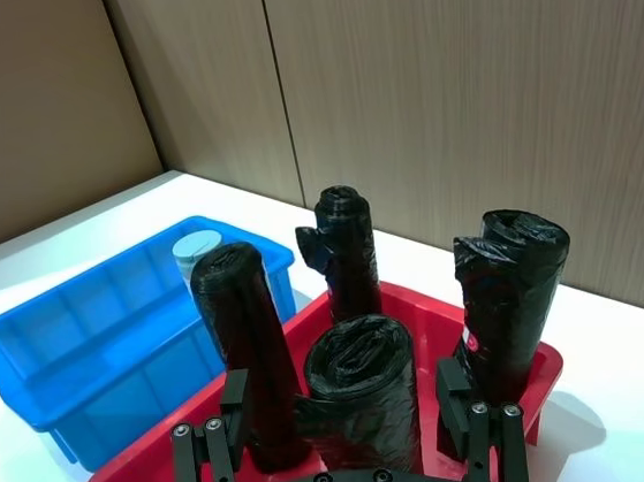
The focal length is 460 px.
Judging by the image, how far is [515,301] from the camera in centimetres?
23.6

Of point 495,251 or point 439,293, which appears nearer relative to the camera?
point 495,251

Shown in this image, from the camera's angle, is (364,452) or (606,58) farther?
(606,58)

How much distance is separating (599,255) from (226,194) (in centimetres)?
55.7

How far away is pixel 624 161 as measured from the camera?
0.351 meters

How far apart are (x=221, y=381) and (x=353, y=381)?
16.0 centimetres

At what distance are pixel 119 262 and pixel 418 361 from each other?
0.321m

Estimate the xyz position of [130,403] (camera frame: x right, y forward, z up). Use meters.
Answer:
(-0.144, 0.345, -0.123)

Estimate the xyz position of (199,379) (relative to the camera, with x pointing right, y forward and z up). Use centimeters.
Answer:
(-10.4, 38.9, -11.8)

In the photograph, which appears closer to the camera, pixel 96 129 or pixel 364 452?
pixel 364 452

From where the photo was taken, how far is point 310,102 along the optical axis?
566 millimetres

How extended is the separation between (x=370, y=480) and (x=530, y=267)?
6.05 inches

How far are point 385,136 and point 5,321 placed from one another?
418mm

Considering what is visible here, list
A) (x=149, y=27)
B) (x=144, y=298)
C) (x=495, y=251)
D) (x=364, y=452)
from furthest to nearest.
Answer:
(x=149, y=27) → (x=144, y=298) → (x=495, y=251) → (x=364, y=452)

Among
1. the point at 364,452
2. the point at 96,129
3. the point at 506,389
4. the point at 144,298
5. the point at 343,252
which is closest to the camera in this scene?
the point at 364,452

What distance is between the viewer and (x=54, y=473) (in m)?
0.354

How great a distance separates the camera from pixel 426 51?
0.424m

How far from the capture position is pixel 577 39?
0.333 m

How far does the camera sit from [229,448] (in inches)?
5.37

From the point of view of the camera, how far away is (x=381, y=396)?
6.60 inches

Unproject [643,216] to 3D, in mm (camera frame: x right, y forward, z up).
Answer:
(263, 361, 20)

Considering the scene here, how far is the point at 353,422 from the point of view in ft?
0.559

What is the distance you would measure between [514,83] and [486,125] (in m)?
0.047
